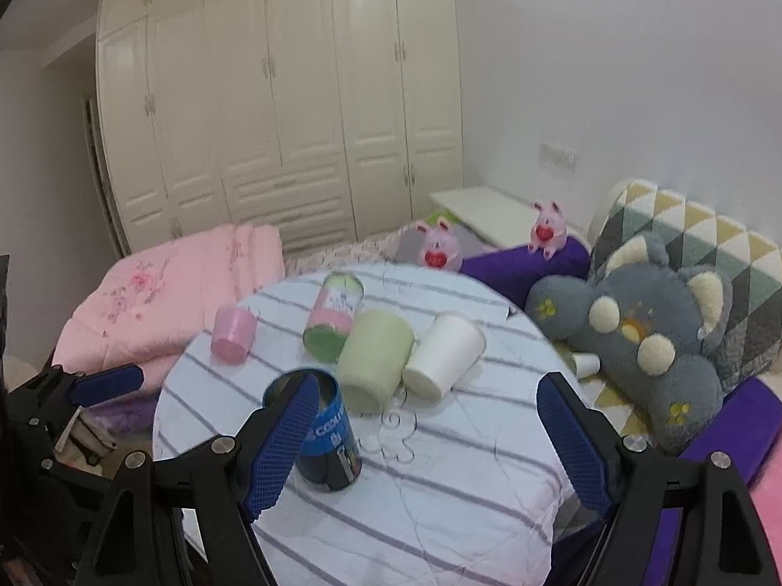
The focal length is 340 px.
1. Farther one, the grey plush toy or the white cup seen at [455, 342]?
the grey plush toy
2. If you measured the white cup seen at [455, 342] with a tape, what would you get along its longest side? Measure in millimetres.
101mm
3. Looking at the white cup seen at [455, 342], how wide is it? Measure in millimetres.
59mm
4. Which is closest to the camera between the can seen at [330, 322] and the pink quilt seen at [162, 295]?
the can
